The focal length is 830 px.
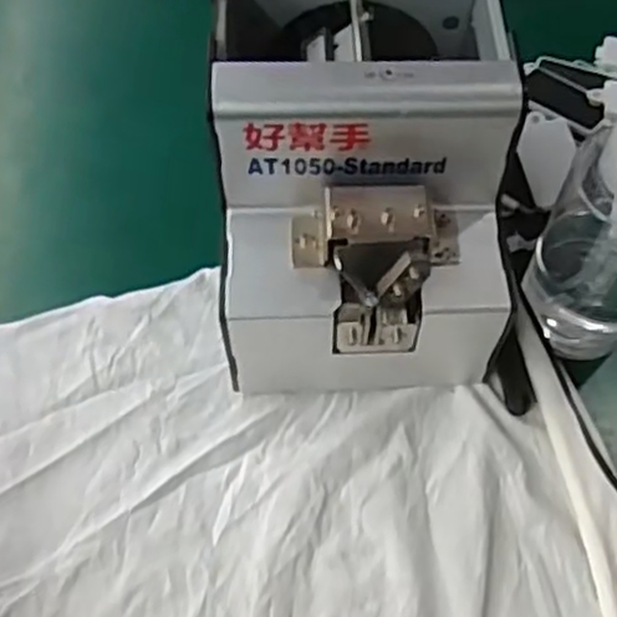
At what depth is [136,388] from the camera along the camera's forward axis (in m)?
0.416

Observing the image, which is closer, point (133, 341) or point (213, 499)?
point (213, 499)

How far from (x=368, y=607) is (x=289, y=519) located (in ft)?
0.173

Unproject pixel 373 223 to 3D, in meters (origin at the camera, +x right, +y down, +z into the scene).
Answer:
(0.027, -0.035, 0.343)

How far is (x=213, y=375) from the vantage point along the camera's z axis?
420 mm

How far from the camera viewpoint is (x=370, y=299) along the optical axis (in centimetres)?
35.6

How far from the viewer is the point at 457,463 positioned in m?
0.391

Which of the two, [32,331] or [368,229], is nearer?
[368,229]

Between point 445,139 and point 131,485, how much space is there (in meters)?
0.214

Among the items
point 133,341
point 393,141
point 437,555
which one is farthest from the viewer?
point 133,341

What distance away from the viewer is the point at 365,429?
1.308 feet

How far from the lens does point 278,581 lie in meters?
0.363

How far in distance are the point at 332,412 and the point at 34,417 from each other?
0.475 feet

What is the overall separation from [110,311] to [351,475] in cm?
15.2

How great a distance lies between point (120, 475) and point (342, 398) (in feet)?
0.368

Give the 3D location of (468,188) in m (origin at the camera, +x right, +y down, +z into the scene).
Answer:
(0.071, -0.053, 0.362)

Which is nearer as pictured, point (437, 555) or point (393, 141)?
point (393, 141)

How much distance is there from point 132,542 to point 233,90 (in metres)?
0.205

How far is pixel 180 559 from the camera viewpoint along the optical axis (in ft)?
1.232

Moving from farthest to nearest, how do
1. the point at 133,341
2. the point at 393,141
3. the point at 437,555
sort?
1. the point at 133,341
2. the point at 437,555
3. the point at 393,141

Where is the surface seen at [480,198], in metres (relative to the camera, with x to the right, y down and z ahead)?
(0.078, -0.050, 0.368)

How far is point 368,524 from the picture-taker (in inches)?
15.06

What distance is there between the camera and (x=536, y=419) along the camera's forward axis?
40.1 cm
